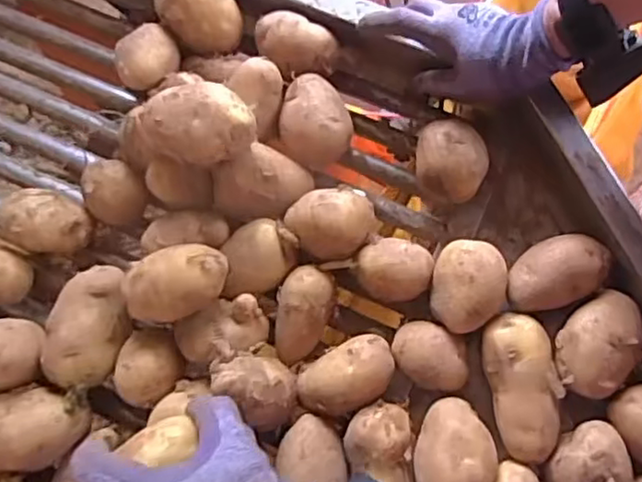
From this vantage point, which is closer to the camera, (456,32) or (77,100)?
(456,32)

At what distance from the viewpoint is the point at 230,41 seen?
1.862ft

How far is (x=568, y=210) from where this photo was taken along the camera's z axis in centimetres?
51.0

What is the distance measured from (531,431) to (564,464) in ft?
0.095

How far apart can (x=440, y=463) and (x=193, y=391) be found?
0.585ft

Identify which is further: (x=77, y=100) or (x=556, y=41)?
(x=77, y=100)

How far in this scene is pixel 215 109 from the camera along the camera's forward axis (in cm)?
46.9

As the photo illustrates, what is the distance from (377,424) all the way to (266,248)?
0.149m

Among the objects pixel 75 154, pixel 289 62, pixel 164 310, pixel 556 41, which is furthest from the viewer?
pixel 75 154

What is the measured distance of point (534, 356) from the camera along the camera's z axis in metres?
0.440

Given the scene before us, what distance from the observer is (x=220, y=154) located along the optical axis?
1.558 feet

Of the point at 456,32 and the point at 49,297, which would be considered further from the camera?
the point at 49,297

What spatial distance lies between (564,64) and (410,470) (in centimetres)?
30.1

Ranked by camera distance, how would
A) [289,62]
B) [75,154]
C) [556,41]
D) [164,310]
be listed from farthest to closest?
[75,154], [289,62], [164,310], [556,41]

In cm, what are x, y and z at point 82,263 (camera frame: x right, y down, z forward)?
(-19.1, 1.5, 57.8)

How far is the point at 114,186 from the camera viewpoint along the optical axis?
0.537 metres

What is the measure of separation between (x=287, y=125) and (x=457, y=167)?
0.454 ft

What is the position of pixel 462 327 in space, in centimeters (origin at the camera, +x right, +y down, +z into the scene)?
(10.2, 6.1, 45.4)

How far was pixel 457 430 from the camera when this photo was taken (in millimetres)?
424

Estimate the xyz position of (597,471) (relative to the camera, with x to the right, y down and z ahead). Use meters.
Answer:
(0.178, 0.148, 0.404)

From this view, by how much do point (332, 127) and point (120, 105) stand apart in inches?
8.12

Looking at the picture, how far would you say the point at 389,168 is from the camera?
54.4cm

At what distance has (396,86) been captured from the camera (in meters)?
0.547
